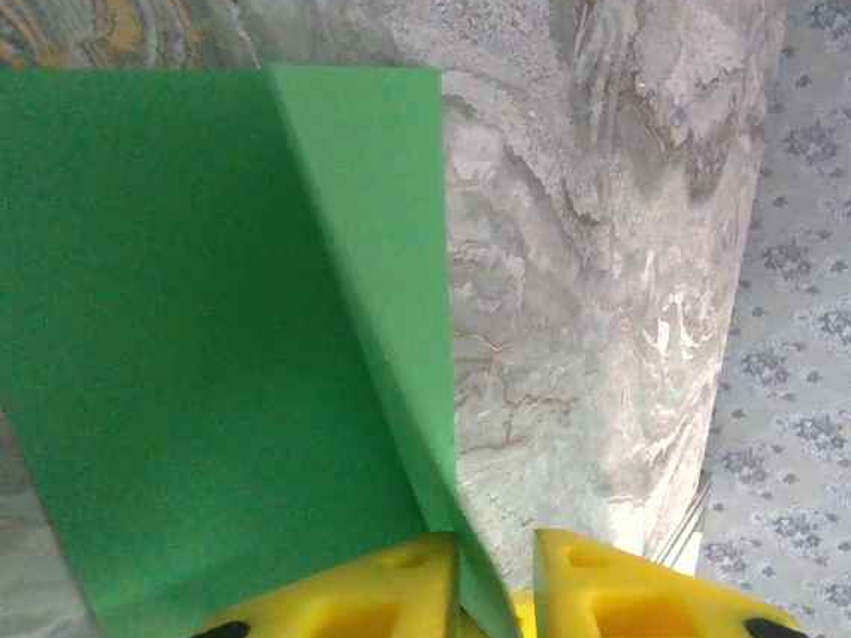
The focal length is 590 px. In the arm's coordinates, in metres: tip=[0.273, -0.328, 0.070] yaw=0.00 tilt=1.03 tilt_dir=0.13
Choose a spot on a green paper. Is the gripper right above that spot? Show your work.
Green paper: pixel (194, 401)
Where the gripper would land: (284, 474)
Error right in the image ≈ -0.015 m
Error up in the image ≈ 0.022 m
Image right, in the arm's axes = (cos(yaw), sin(yaw)) = (cos(0.00), sin(0.00)) = (1.000, 0.000)
Image up, in the arm's axes = (-sin(yaw), cos(yaw)) = (0.000, 1.000)
Move = error right * image right + error up * image up = -0.015 * (1.000, 0.000) + 0.022 * (0.000, 1.000) = (-0.015, 0.022) m
New position = tip + move = (0.273, -0.328) + (-0.015, 0.022) = (0.258, -0.306) m
Length of the move = sqrt((-0.015)^2 + 0.022^2) = 0.027 m
Lined up (within 0.02 m)? 0.027 >= 0.02, so no
